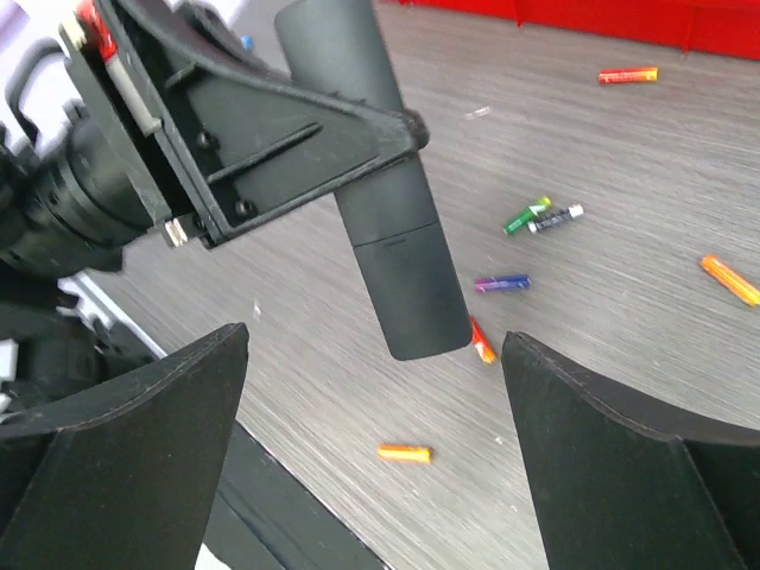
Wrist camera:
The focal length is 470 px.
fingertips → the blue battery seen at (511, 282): 0.243m
